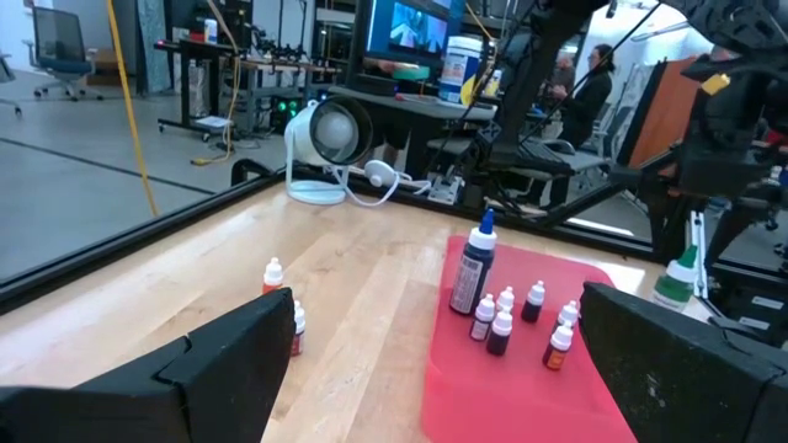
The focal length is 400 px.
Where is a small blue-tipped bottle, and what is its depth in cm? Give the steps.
Location: (480, 246)
Endpoints: (460, 313), (492, 209)
Apparent size = sqrt((492 - 460)^2 + (313 - 209)^2) = 109 px
True size: about 12.0 cm
Depth = focal length * true size / apparent size = 400 * 12.0 / 109 = 44.0 cm
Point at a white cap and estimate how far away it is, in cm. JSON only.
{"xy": [485, 309], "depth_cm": 39.1}
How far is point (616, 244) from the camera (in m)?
0.692
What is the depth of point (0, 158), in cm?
236.3
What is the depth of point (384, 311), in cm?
41.5
